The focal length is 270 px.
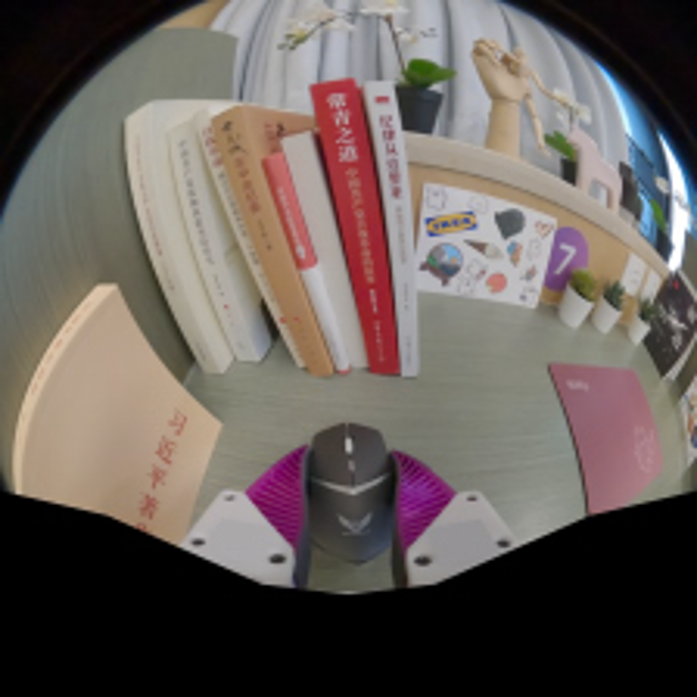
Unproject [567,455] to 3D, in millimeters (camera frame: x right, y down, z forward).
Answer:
(218, 108, 185)

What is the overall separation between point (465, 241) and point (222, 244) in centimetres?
29.0

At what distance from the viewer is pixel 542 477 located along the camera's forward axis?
17.5cm

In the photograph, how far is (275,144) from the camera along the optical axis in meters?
0.14

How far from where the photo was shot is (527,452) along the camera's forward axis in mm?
196

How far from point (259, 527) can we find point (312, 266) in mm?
160

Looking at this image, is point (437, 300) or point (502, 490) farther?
point (437, 300)

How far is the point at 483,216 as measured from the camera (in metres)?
0.29

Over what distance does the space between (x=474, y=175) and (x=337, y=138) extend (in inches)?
9.23

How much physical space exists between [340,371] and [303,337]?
0.05m

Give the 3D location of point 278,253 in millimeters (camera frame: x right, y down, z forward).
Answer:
(-47, -63, 171)

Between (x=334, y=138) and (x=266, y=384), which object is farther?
(x=266, y=384)

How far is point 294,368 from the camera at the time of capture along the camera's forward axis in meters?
0.27

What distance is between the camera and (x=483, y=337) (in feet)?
0.99

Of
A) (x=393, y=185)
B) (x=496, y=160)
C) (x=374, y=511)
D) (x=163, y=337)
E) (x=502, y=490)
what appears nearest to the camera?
(x=374, y=511)

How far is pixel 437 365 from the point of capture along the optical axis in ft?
0.89

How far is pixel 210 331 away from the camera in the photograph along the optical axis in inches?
8.88

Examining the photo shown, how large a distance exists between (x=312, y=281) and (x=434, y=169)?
225 millimetres

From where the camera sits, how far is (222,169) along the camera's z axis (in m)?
0.13

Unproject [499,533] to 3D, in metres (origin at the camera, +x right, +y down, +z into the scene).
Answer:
(0.051, 0.063, 0.064)

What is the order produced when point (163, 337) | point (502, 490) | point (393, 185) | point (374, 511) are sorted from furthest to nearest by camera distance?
point (163, 337) → point (502, 490) → point (393, 185) → point (374, 511)

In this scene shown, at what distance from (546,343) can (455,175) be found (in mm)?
250

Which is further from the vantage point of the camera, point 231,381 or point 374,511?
point 231,381
